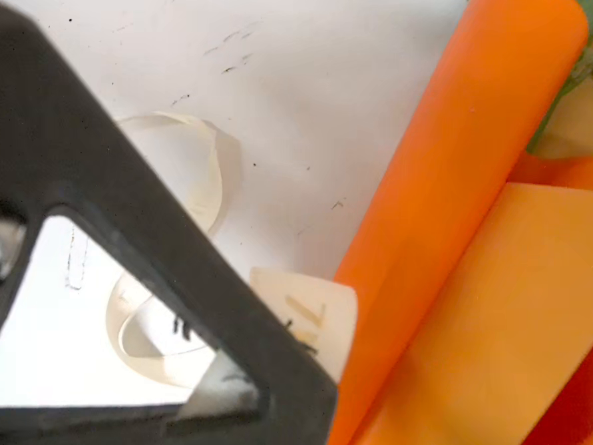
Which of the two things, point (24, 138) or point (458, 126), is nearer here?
point (24, 138)

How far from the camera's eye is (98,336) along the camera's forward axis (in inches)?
9.09

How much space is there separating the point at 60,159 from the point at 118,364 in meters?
0.199

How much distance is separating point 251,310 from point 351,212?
0.179 m

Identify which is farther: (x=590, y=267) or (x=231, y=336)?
(x=590, y=267)

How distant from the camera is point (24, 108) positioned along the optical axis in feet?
0.157

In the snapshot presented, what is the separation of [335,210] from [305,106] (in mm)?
72

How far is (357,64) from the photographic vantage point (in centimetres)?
30.0

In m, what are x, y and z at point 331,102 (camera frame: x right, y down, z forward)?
(0.018, -0.067, 0.289)

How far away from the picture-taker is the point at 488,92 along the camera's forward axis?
195 millimetres

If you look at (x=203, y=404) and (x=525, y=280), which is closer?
(x=203, y=404)

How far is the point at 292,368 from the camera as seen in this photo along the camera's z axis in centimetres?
8.3

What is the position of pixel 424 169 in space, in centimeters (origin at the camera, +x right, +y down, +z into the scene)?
(4.8, -1.9, 19.5)

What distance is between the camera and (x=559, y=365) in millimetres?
150

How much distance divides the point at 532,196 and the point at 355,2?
19.3 cm

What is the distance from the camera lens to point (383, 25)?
1.025 ft

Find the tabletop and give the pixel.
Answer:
(273,34)

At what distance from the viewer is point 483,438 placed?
0.506ft
